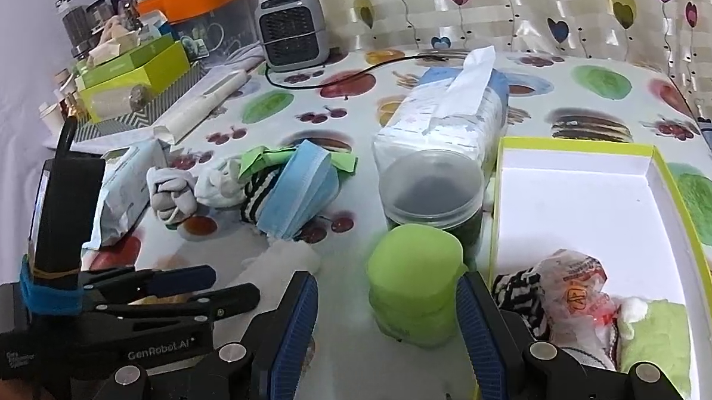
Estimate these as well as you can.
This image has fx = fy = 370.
- the blue face mask size along longest axis: 3.2 inches
- width (the blue face mask): 1.8 inches
- camera range to the green cup: 7.3 inches
- depth reading for the green towel at (659, 339): 5.5 inches
